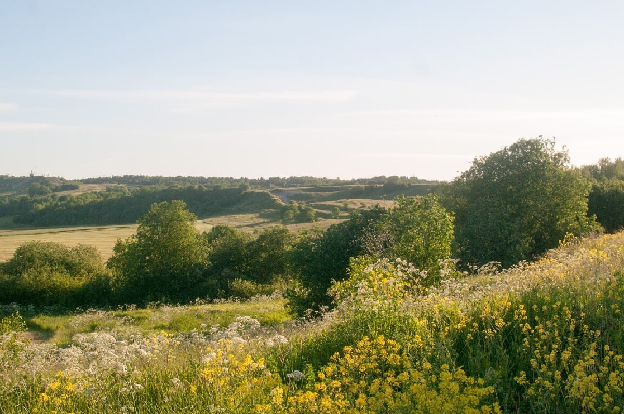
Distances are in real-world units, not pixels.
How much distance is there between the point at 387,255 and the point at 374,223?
670 cm

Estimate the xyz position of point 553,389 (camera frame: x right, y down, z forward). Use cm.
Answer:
(210, 158, 436)

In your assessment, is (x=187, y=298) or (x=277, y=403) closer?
(x=277, y=403)

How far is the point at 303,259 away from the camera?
26.0 metres

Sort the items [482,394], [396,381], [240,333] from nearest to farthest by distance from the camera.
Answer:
[482,394] < [396,381] < [240,333]

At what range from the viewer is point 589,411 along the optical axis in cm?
423

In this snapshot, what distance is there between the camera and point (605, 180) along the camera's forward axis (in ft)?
136

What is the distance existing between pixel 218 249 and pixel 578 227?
1170 inches

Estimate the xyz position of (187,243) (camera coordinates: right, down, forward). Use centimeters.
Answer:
(-1036, 303, 4175)

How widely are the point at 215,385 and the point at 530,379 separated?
3197 mm

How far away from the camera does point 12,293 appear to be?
39229 mm

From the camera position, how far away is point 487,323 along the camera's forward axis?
246 inches

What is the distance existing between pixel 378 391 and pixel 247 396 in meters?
1.29

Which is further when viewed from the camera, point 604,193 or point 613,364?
point 604,193

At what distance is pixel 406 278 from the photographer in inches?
415

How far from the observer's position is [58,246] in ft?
144

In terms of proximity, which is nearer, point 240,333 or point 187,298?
point 240,333

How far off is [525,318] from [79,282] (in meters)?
41.8

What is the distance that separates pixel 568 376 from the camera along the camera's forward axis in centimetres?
436

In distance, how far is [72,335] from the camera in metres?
25.5

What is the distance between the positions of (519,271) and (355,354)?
6.25m

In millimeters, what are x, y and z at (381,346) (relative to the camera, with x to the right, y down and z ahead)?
(681, 1354, 4895)

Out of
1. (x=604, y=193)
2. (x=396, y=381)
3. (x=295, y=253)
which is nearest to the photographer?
(x=396, y=381)
